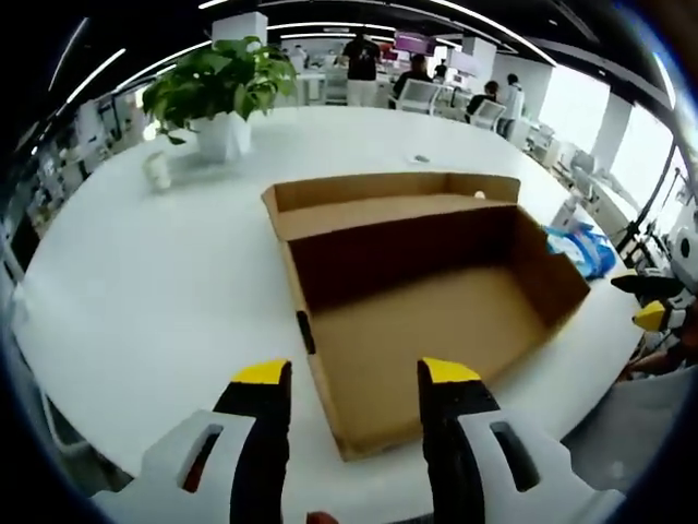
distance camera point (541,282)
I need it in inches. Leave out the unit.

9.0

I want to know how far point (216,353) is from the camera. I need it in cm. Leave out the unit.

18.5

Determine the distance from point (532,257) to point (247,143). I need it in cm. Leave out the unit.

62.5

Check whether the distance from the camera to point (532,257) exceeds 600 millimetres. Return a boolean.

false

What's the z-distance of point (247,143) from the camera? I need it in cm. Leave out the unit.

47.5

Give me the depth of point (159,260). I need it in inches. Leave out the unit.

9.8

